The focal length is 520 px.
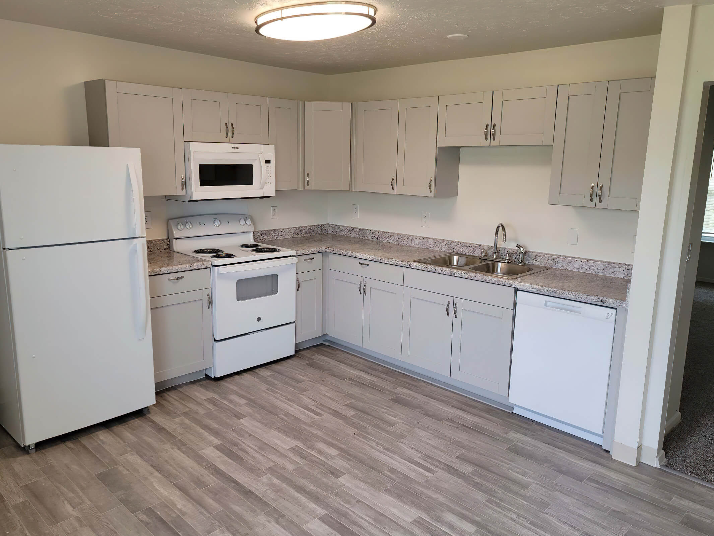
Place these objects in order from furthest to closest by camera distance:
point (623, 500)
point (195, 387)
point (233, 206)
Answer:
point (233, 206) > point (195, 387) > point (623, 500)

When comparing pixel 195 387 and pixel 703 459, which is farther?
pixel 195 387

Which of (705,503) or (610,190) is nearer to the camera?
(705,503)

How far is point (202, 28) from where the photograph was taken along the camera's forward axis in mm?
3203

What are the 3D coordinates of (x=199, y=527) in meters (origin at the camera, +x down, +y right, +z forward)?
(1.15, -0.70, 2.31)

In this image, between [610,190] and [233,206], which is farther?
[233,206]

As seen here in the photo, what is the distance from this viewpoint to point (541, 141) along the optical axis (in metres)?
3.39

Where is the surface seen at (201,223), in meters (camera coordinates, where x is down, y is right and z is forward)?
(-0.35, -1.24, 4.16)

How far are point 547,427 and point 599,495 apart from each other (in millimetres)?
705

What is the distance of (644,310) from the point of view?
276cm

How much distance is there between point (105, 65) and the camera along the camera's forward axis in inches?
141

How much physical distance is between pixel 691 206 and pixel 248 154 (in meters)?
2.97

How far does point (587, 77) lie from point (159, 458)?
353 centimetres

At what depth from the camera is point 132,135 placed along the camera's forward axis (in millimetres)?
3454

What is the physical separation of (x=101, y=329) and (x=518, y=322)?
8.23ft

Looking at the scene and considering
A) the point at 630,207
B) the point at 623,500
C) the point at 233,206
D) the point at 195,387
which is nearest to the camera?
the point at 623,500

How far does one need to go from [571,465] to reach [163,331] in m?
2.67

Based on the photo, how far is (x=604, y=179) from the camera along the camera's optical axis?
3.15 m

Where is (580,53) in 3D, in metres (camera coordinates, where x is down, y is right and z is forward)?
(-1.42, 1.48, 3.46)

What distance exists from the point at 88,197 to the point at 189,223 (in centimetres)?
124

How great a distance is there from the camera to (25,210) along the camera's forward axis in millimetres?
2661

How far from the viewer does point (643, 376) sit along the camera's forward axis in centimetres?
280

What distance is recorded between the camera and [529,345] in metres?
3.26
